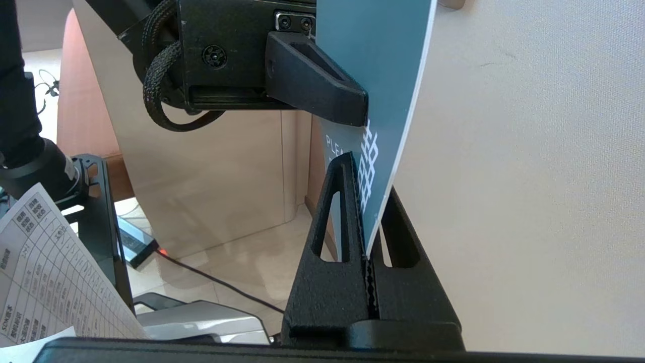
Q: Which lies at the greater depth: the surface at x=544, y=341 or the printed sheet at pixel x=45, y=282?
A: surface at x=544, y=341
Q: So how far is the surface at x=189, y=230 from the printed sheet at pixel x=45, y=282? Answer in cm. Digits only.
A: 75.3
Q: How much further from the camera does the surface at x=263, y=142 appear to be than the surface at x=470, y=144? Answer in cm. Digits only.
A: 50.2
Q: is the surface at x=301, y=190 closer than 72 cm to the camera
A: Nope.
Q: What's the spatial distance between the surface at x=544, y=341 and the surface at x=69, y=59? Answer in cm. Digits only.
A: 135.7
